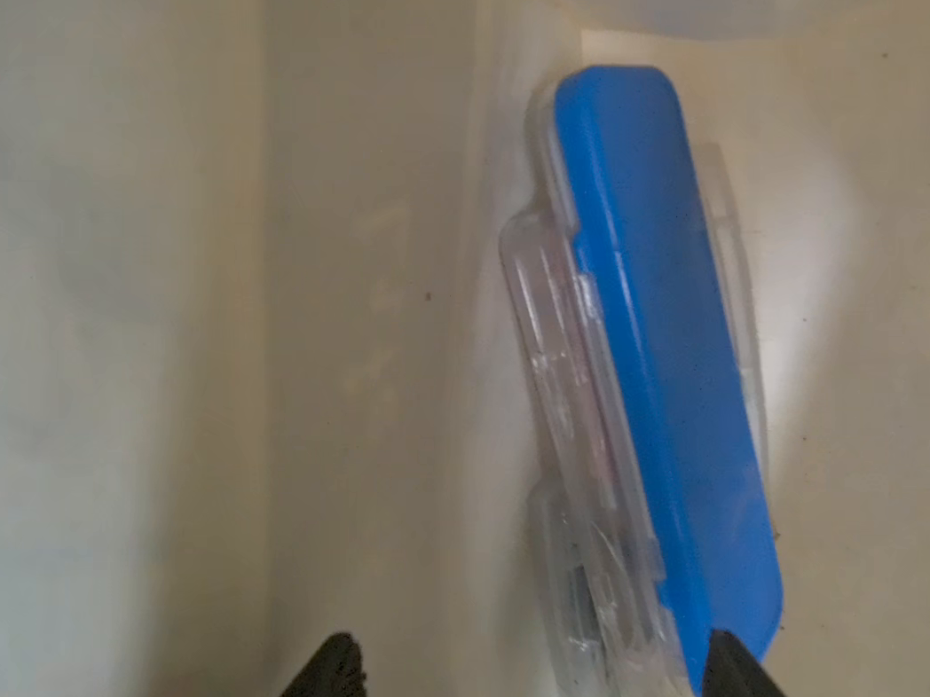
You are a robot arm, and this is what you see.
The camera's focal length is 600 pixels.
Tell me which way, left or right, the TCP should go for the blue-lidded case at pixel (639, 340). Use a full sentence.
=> For alignment with the blue-lidded case at pixel (639, 340), the direction of travel is right.
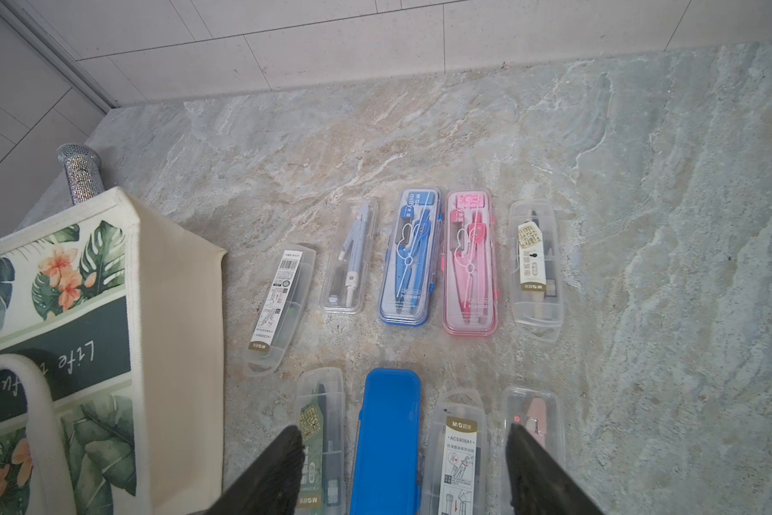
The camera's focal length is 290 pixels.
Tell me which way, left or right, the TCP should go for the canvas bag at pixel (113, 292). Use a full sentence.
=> For alignment with the canvas bag at pixel (113, 292), the direction of travel is left.
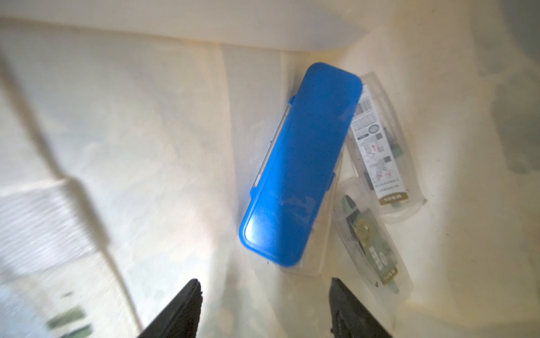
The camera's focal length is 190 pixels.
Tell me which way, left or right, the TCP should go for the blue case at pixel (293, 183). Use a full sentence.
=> For alignment with the blue case at pixel (293, 183), the direction of travel is right.
